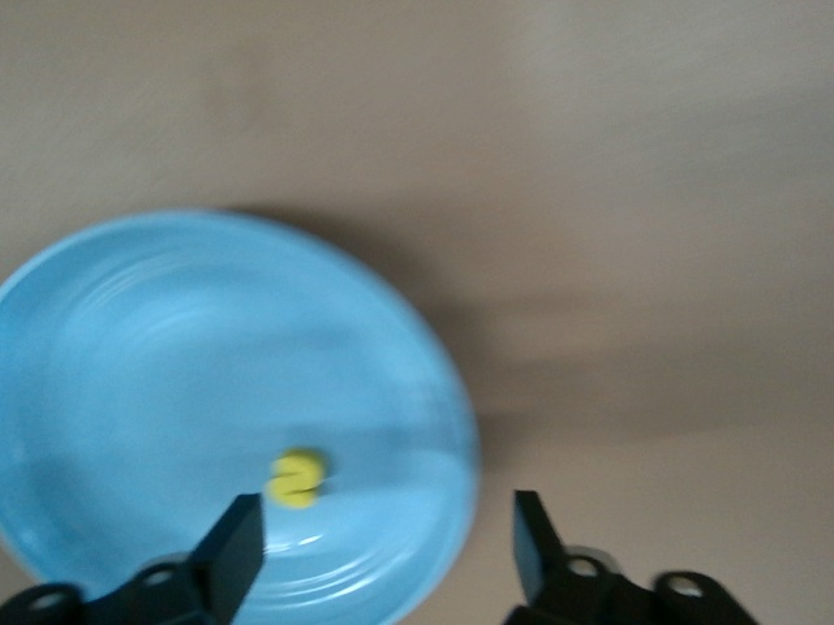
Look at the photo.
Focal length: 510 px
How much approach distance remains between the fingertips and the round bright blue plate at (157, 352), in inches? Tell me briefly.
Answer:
It's 1.5 in.
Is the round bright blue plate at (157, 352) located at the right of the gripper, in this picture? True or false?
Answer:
False
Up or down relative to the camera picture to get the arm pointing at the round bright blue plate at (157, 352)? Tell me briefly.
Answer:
Shift up.
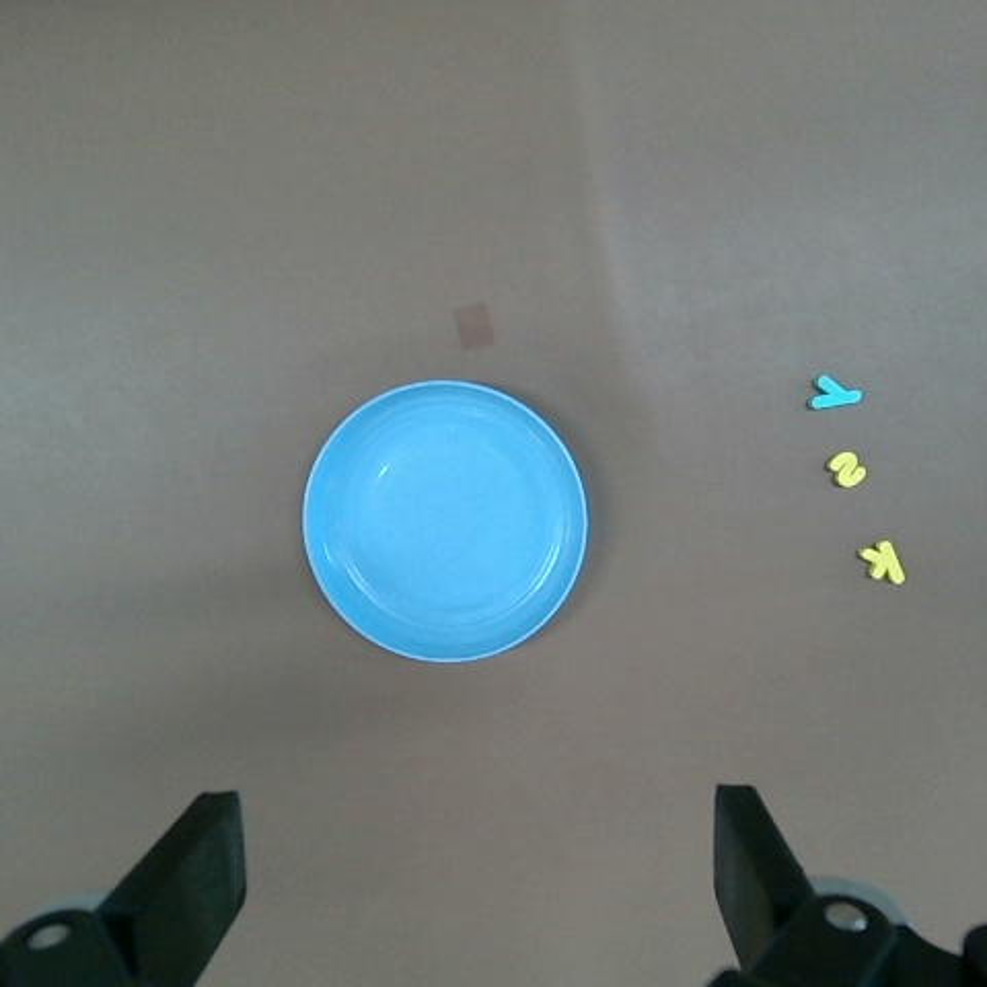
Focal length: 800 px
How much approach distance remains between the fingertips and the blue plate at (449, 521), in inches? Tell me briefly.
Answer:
It's 16.2 in.
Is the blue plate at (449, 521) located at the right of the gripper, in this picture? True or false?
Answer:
False
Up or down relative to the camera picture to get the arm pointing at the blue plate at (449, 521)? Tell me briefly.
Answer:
Shift up.
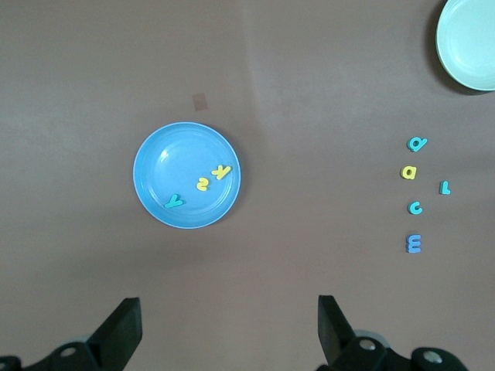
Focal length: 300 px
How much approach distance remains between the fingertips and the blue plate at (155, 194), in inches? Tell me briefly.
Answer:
It's 16.2 in.
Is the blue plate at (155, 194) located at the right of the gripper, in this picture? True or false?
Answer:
False
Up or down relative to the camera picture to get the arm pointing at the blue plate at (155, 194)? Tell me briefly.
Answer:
Shift up.
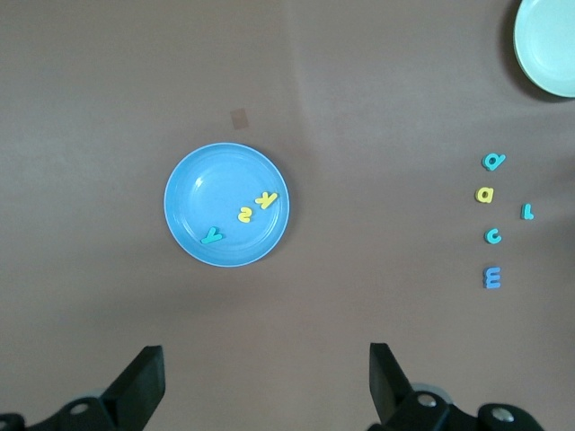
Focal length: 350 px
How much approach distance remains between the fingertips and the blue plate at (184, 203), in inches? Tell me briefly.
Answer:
It's 15.9 in.
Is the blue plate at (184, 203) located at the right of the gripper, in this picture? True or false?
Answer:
False
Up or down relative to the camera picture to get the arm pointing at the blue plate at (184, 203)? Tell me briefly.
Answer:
Shift up.
